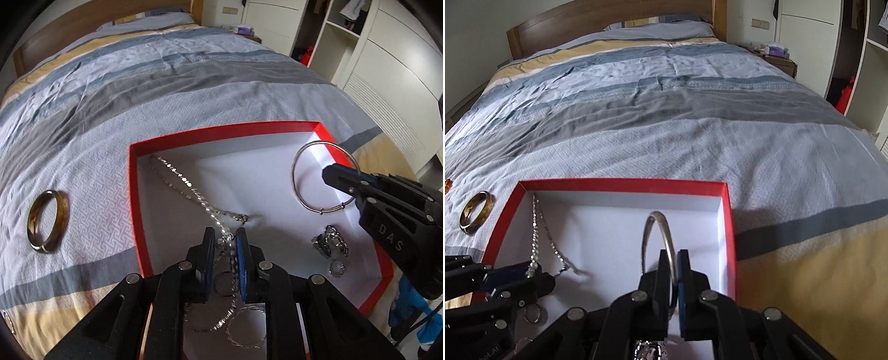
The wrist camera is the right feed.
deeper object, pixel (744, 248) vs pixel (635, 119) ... Pixel (635, 119)
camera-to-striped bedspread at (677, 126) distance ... 271 mm
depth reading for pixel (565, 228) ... 177 mm
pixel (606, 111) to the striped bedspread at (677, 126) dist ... 153 mm
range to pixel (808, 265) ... 125 mm
